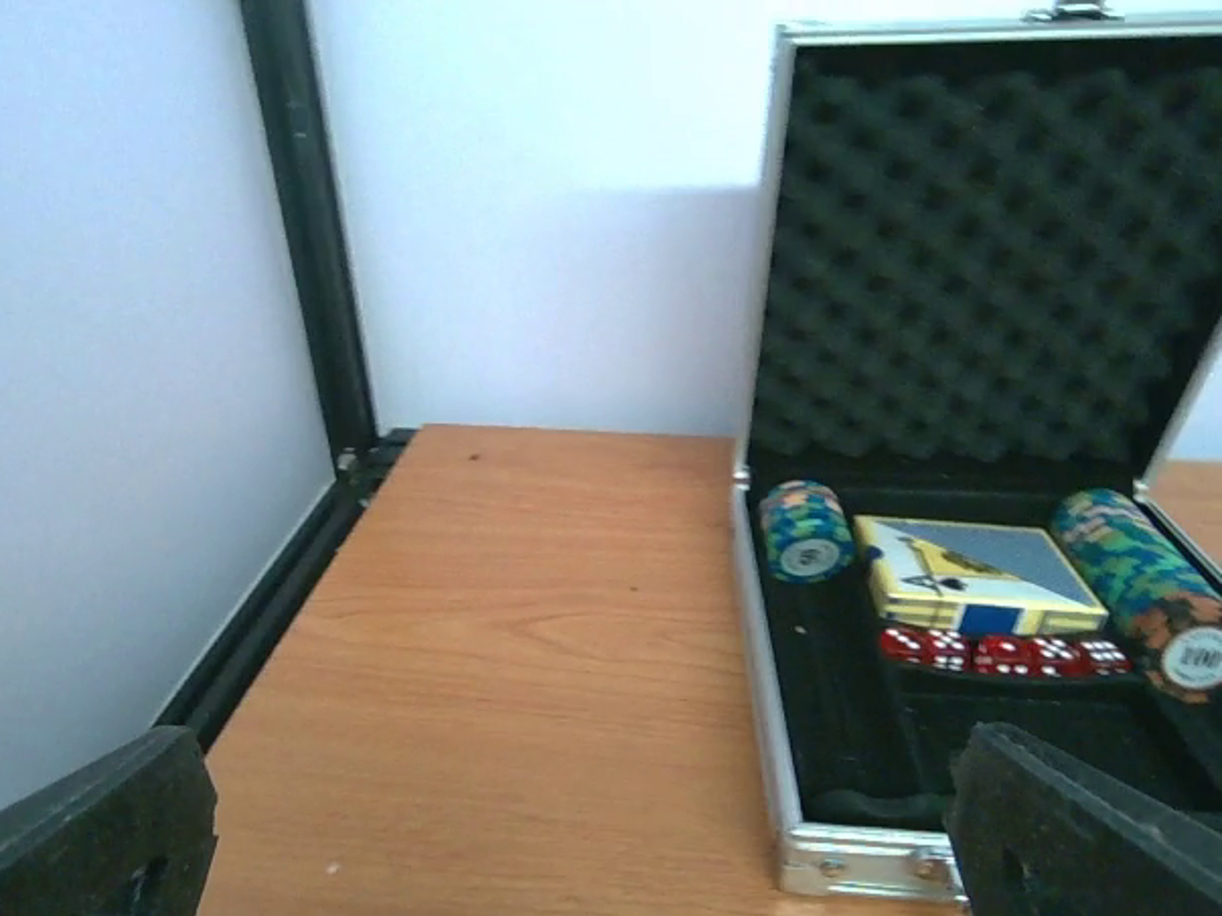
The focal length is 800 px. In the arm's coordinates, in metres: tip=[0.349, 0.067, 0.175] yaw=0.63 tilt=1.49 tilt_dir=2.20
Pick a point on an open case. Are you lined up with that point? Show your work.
Open case: pixel (848, 862)
Where the gripper would land if it went straight down: below the image
Error right in the image ≈ 0.082 m
Error up in the image ≈ 0.090 m
Image right, in the arm's axes = (cos(yaw), sin(yaw)) = (cos(0.63), sin(0.63)) = (0.808, 0.589)
Image up, in the arm's axes = (-sin(yaw), cos(yaw)) = (-0.589, 0.808)
Move = error right × image right + error up × image up = 0.082 × (0.808, 0.589) + 0.090 × (-0.589, 0.808) = (0.013, 0.121) m
New position = tip + move = (0.349, 0.067) + (0.013, 0.121) = (0.362, 0.188) m
Length of the move = √(0.013² + 0.121²) = 0.122 m
Lined up (within 0.02 m)? 0.122 ≥ 0.02, so no
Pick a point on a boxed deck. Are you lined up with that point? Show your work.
Boxed deck: pixel (975, 572)
Where the gripper would land if it went straight down: below the image
Error right in the image ≈ 0.176 m
Error up in the image ≈ 0.222 m
Image right, in the arm's axes = (cos(yaw), sin(yaw)) = (cos(0.63), sin(0.63)) = (0.808, 0.589)
Image up, in the arm's axes = (-sin(yaw), cos(yaw)) = (-0.589, 0.808)
Move = error right × image right + error up × image up = 0.176 × (0.808, 0.589) + 0.222 × (-0.589, 0.808) = (0.011, 0.283) m
New position = tip + move = (0.349, 0.067) + (0.011, 0.283) = (0.360, 0.350) m
Length of the move = √(0.011² + 0.283²) = 0.283 m
Lined up (within 0.02 m)? 0.283 ≥ 0.02, so no
